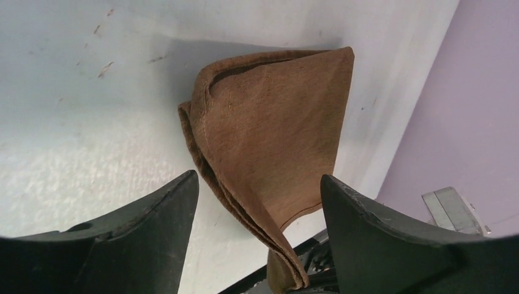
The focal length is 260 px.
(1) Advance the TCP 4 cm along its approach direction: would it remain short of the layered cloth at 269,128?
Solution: Yes.
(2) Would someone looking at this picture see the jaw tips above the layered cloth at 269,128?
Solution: No.
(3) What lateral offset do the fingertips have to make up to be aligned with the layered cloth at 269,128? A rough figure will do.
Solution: Right: 1 cm.
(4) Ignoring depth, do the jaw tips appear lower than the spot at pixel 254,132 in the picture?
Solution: Yes.
